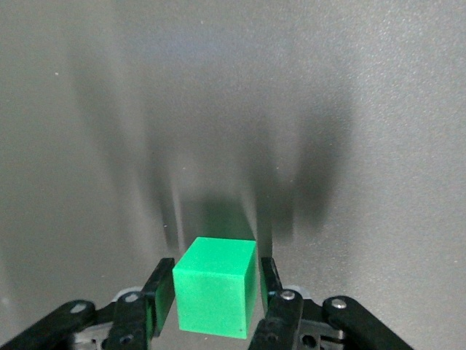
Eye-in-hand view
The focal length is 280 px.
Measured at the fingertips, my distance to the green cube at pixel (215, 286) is 3.8 cm.
